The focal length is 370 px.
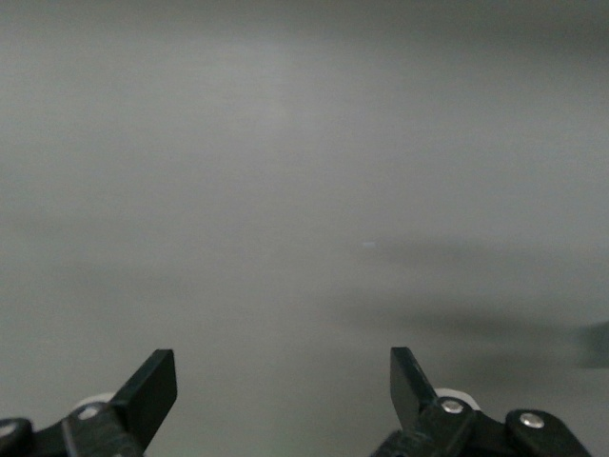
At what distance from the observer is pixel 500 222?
468 mm

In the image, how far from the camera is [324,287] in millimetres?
519

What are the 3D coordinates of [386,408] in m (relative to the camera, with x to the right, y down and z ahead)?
(0.118, 0.261, 0.544)

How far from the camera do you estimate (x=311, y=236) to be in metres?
0.51

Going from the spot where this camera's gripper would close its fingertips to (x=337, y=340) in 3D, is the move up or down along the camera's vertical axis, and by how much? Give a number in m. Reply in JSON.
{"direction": "down", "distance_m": 0.093}

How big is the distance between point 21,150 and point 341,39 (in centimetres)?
49.0

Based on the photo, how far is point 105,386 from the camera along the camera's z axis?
1.998 ft

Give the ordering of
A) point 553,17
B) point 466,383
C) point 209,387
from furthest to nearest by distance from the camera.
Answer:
point 209,387
point 466,383
point 553,17

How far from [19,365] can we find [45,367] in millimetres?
48

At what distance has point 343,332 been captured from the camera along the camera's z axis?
52.9 cm

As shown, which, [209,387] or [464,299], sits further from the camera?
[209,387]

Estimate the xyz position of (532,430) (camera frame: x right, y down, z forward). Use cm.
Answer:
(5.7, 5.0, 9.3)

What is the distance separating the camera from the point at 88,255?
1.847 ft

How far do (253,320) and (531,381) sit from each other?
398 millimetres

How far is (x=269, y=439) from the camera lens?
0.58m

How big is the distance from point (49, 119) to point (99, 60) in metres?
0.12

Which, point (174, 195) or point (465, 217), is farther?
point (174, 195)

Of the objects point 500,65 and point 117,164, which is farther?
point 117,164

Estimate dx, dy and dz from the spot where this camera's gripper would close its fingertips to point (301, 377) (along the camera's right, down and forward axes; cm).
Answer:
(0.1, 15.5, 38.9)

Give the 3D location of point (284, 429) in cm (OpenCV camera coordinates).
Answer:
(-3.5, 31.0, 57.7)

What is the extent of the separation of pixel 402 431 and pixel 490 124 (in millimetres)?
448

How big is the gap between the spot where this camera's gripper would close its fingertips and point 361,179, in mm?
353

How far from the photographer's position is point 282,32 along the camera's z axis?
0.46 m

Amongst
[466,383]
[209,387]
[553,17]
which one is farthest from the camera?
[209,387]

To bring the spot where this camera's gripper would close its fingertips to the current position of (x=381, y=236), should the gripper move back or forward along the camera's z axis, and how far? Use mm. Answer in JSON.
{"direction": "forward", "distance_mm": 329}

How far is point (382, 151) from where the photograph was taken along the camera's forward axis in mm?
471

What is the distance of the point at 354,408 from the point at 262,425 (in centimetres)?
15.1
